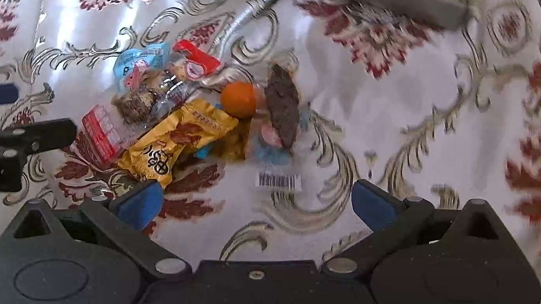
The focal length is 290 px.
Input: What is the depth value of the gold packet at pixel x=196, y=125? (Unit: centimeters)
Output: 26.5 cm.
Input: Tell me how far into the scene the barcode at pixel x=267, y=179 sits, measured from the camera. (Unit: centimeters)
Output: 21.8 cm.
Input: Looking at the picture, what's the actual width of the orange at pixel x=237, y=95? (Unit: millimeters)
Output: 32 mm.
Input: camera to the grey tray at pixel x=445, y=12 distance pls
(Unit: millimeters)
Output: 249 mm.
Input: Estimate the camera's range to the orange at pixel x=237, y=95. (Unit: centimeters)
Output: 26.4 cm.
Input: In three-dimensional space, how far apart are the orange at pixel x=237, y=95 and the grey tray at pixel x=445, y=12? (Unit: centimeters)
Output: 23.5 cm.
